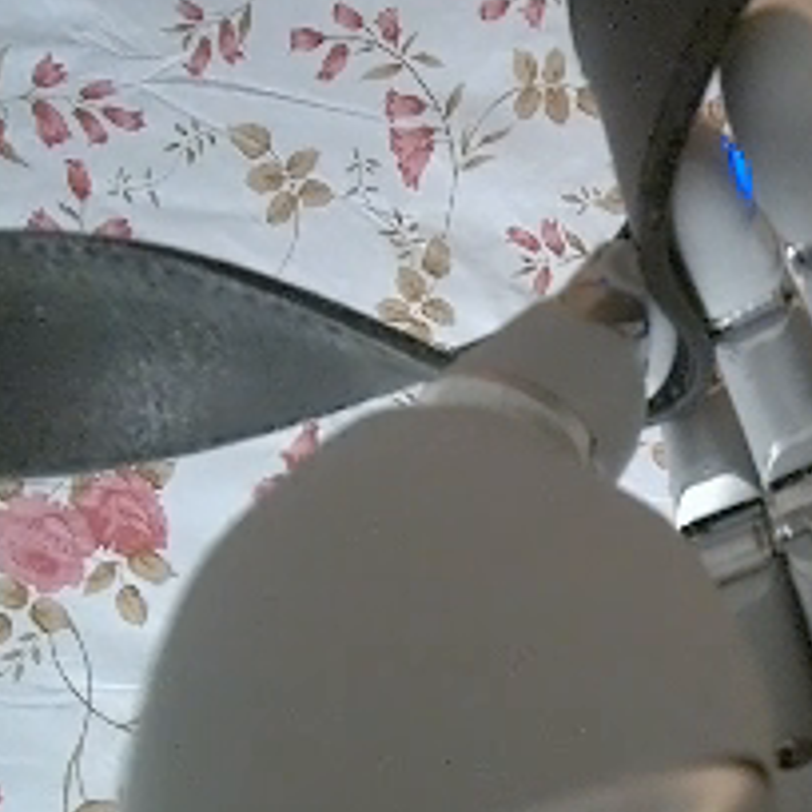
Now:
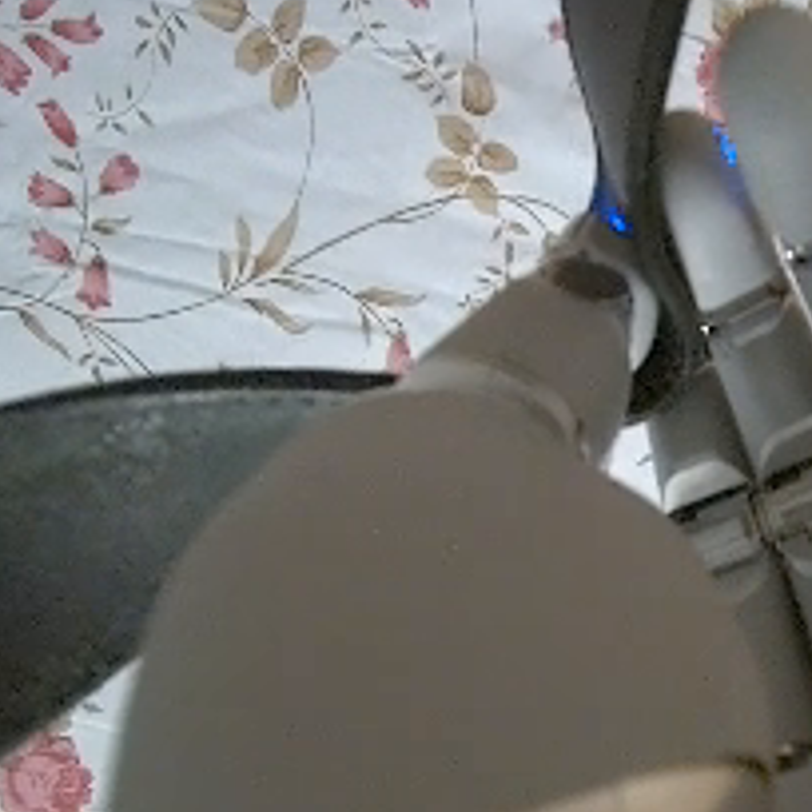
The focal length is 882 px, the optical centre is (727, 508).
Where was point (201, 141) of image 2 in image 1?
[194, 227]
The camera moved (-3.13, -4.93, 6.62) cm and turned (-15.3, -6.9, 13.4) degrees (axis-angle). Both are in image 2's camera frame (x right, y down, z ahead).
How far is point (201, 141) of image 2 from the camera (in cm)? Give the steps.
In image 1: (194, 227)
Lens distortion: small, but non-square pixels can throw off triangulation
Depth by eye: about 45.0 cm
